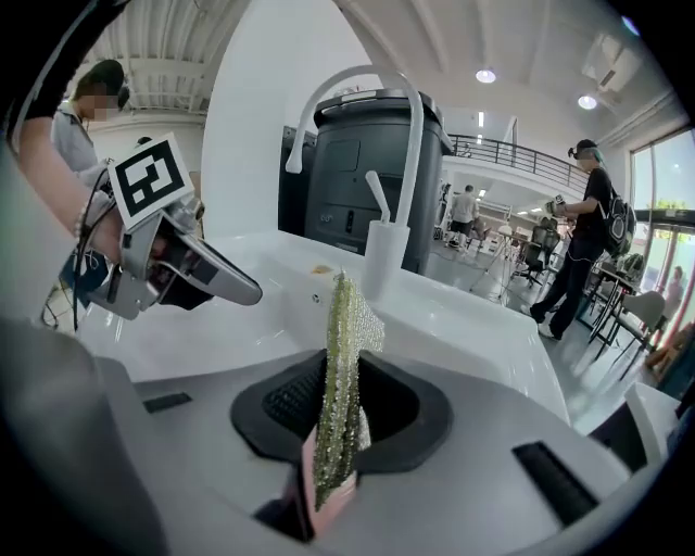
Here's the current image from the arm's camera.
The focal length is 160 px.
[request] Depth reading at the point at (484, 229)? Report lengths in centimetres.
[reply] 417.2
[request] How far off is the scrubber @ (344, 319) from whoever took this picture? Report lengths in centimetres.
[reply] 10.0
[request] Need depth of the point at (467, 312) from the camera. Report lengths in centimetres.
[reply] 21.4
[request] how far apart the point at (484, 229) and the scrubber @ (344, 319)
Report lengths in centimetres.
[reply] 606.5
